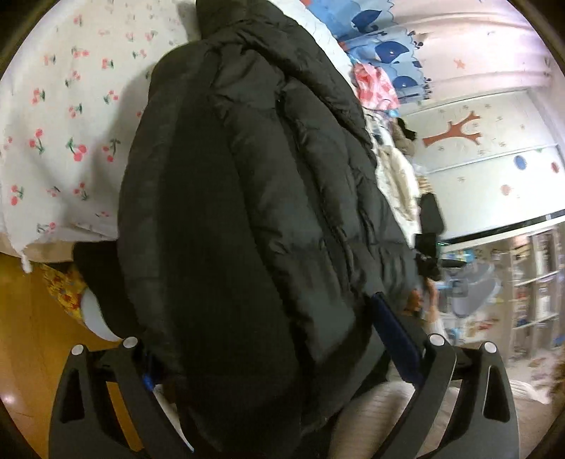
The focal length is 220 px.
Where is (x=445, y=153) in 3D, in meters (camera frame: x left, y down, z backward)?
(-1.350, -0.694, -1.345)

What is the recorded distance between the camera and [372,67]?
2.636 ft

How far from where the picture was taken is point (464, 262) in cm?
85.4

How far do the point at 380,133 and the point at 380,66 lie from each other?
48.5 centimetres

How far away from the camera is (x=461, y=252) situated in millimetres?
1230

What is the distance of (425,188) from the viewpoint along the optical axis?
53.84 inches

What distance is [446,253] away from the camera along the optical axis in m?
1.315

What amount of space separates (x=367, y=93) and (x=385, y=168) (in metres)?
0.409

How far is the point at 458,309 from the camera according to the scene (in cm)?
78.8

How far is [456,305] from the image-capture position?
804mm

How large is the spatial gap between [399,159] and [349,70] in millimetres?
516

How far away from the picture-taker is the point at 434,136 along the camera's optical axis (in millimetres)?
1397

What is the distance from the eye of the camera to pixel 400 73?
0.987 m

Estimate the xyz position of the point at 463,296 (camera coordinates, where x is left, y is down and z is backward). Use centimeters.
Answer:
(-91.6, 30.9, -79.0)

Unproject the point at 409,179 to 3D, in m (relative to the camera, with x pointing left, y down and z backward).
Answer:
(-0.531, -0.240, -0.785)

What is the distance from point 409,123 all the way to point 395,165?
1249mm
